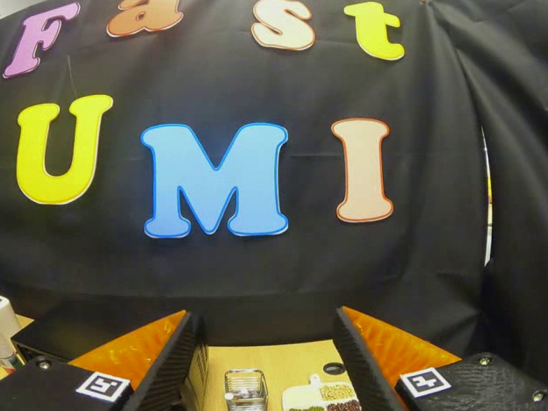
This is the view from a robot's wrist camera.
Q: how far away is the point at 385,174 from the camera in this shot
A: About 27.3 inches.
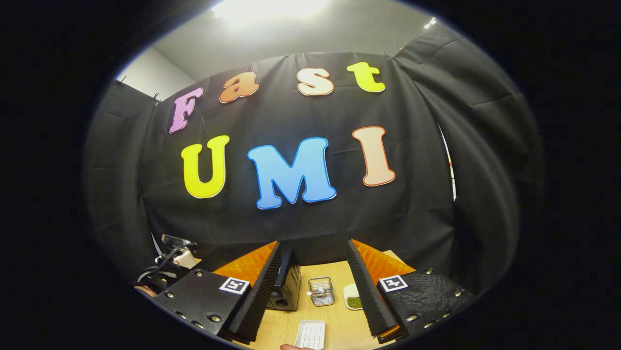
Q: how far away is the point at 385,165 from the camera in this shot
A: About 24.8 inches.
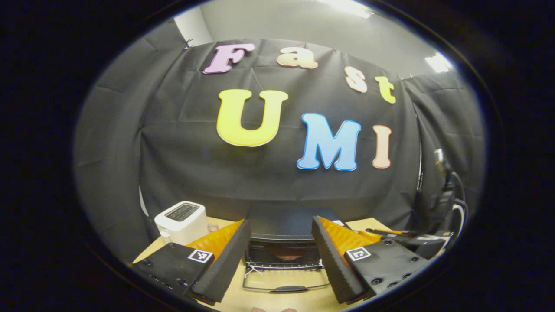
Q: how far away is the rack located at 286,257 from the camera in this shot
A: About 14.7 inches.
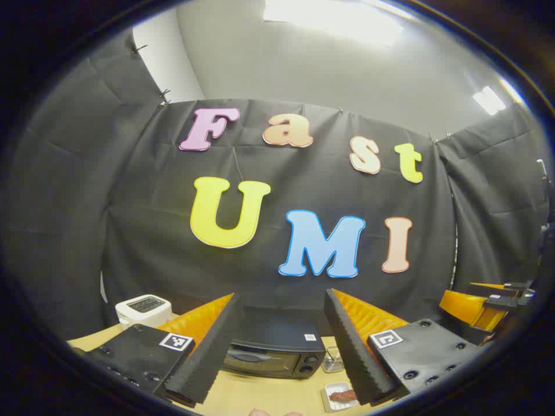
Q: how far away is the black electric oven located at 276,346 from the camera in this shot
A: About 14.3 inches.
